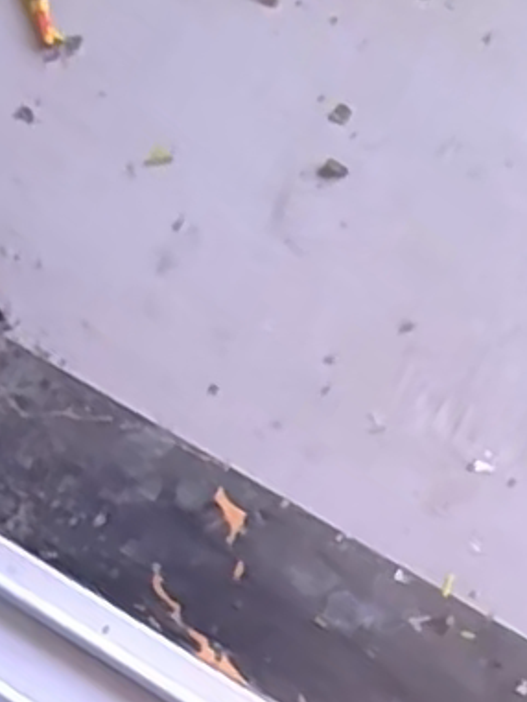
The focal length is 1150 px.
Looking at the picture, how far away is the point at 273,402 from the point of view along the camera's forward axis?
1.915ft

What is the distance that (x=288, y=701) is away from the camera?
52.6 centimetres

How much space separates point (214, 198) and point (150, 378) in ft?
0.355

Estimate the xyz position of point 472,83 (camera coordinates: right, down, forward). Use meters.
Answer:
(0.115, -0.146, 0.649)

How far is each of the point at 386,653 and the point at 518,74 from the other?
1.077 feet

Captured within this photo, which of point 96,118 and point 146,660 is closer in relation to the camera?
point 146,660

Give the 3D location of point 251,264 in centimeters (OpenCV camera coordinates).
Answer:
(-0.6, -4.5, 61.2)

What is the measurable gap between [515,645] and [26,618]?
0.759 ft

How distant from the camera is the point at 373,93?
646 millimetres

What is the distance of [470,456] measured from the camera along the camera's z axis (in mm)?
567

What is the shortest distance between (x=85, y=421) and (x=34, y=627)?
0.106 metres

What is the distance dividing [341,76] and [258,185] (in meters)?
0.080

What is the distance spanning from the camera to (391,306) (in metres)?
0.597

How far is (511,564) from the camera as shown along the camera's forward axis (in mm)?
547

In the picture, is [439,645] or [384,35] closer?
[439,645]

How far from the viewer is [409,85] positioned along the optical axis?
64.8cm

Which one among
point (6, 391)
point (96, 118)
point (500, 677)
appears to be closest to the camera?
point (500, 677)

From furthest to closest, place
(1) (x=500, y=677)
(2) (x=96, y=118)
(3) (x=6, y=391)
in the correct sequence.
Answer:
(2) (x=96, y=118), (3) (x=6, y=391), (1) (x=500, y=677)

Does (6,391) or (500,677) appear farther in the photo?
(6,391)

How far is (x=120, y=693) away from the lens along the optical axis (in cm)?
52.7

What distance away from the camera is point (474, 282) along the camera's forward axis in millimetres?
600

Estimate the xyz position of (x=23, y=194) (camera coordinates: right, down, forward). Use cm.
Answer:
(-12.8, -8.3, 62.9)

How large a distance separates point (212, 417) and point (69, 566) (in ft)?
0.337
